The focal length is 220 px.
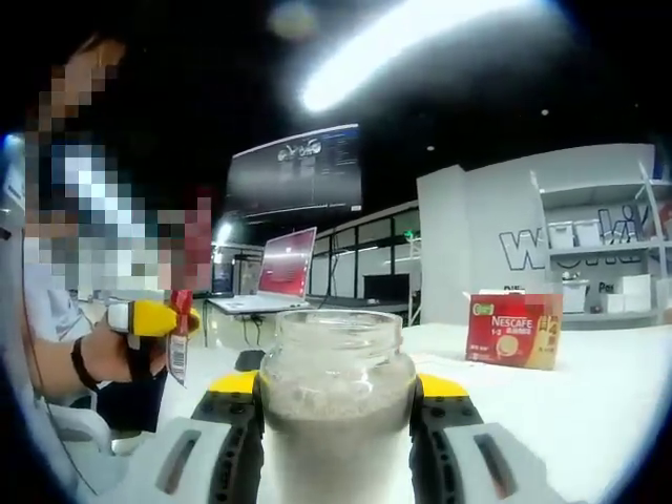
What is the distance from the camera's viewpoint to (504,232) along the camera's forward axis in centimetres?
206.3

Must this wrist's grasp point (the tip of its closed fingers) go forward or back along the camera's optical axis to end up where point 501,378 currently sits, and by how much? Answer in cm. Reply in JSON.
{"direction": "forward", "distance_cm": 19.3}

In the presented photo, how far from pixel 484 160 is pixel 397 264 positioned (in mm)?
2405

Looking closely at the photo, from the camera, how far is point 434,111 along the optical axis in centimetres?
165.6

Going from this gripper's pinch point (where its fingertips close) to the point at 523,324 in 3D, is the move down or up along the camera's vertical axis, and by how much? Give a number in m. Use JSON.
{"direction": "down", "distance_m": 0.062}

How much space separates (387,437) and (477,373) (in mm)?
437

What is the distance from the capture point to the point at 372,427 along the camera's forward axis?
0.069 metres

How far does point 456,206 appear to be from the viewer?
2.403 meters

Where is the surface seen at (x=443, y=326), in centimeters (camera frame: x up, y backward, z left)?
(-27.6, -102.4, -53.9)

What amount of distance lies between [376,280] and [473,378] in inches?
142.11

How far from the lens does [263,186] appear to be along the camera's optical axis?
30.97 inches

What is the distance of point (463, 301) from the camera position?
227.8 cm

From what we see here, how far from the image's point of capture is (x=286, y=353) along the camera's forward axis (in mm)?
84

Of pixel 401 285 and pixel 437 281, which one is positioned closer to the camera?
pixel 437 281

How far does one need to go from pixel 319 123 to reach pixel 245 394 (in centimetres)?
259.5

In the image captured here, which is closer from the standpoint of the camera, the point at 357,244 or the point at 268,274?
the point at 268,274

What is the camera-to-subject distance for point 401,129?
79.91 inches

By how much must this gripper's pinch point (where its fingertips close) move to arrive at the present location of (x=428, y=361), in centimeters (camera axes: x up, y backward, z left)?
(-17.1, -36.9, -21.7)

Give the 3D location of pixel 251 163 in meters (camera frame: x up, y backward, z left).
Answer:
(0.467, -0.813, 0.372)

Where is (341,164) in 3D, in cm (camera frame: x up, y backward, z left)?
(36.5, -68.7, -1.1)

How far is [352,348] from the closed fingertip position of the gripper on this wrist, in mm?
55

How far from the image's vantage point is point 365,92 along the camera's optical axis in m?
1.575

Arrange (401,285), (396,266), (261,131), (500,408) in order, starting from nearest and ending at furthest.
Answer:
(500,408)
(261,131)
(401,285)
(396,266)

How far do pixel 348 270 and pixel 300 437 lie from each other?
4.842 metres

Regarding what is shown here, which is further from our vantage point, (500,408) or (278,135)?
(278,135)

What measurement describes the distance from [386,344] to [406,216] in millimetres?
4108

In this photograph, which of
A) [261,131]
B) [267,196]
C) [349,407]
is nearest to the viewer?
[349,407]
